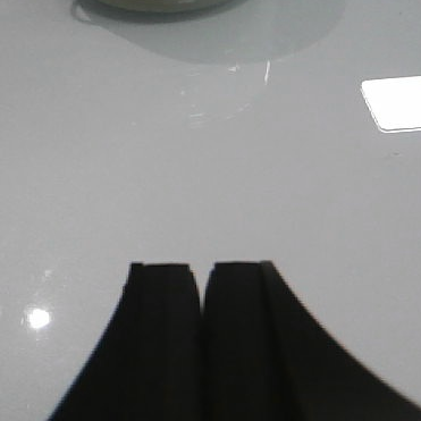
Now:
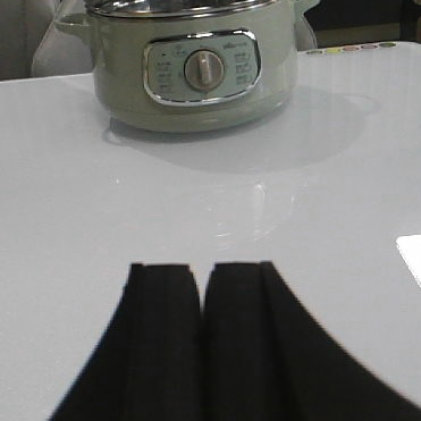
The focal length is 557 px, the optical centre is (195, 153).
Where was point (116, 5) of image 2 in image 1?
out of view
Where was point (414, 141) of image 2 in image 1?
[392, 29]
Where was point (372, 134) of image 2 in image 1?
[351, 20]
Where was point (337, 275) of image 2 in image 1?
[304, 182]
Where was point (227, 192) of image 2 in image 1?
[202, 86]
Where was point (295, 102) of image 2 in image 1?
out of view
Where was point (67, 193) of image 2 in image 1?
[38, 81]
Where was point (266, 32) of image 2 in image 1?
out of view
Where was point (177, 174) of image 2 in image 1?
[151, 62]
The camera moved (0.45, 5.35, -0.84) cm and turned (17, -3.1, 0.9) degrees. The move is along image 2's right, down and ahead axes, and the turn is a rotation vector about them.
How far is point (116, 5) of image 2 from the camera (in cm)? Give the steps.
Match in image 1: out of view, so can't triangulate
Estimated depth ≈ 59.1 cm
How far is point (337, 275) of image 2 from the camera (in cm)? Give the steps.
Match in image 1: (304, 182)
Lens distortion: small
With the camera's turn undone = (304, 182) rotated by (-17, 3.1, -0.9) degrees = (346, 355)
Shift in y = 355 - 275 = 80 px
Pixels from centre = 355 - 153 = 202 px
Depth = (focal length · move down - pixels from centre · move ahead) / shift = (557 · 5.35 - 202 · (-0.84)) / 80 = (2979.95 - (-169.68)) / 80 = 3149.63 / 80 = 39.4 cm
